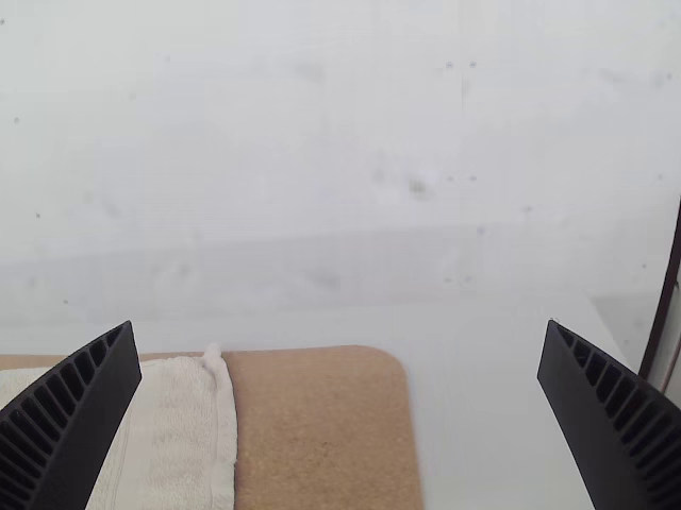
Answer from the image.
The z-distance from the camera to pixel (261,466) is 348 millimetres.
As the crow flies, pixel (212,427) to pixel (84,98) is 492 millimetres.
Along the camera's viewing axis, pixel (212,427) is 379 millimetres out.
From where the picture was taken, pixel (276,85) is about 663 millimetres away.
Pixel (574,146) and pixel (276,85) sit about 390 millimetres from each other.
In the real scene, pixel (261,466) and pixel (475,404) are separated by 150 millimetres, point to point.
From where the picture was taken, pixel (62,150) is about 687 millimetres away.
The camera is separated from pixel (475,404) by 385 millimetres.
